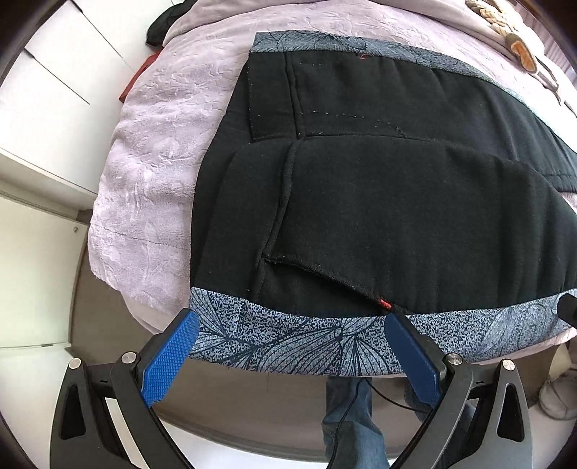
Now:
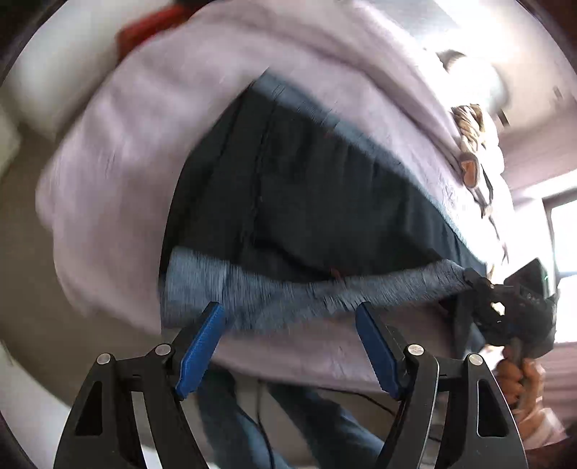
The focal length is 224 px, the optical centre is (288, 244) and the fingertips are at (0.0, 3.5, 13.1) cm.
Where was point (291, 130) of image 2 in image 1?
[318, 67]
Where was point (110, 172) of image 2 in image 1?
[138, 199]
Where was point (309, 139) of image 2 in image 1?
[344, 70]
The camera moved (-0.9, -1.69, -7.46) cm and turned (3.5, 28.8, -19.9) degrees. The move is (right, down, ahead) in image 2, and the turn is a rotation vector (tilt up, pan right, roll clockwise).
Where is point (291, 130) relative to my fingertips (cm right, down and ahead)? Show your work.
Same point in image 1: (318, 67)
Lens distortion: too large to triangulate
Depth ≈ 27.9 cm
Right of the camera ≈ 0.4 cm
Down from the camera ≈ -15.7 cm
Offset = (right, down, depth) - fingertips = (0.4, -15.7, 27.9) - (0.0, 3.5, 13.1) = (0.4, -19.2, 14.8) cm
Would the fingertips close on that exact spot? no
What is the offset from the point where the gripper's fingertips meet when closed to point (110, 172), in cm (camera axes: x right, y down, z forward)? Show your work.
Same point in image 1: (138, 199)
Lens distortion: too large to triangulate
Depth ≈ 17.6 cm
Right of the camera ≈ -19.4 cm
Down from the camera ≈ -7.8 cm
Offset = (right, down, depth) - fingertips = (-19.4, -7.8, 17.6) - (0.0, 3.5, 13.1) = (-19.4, -11.3, 4.5) cm
Would the fingertips close on that exact spot? no
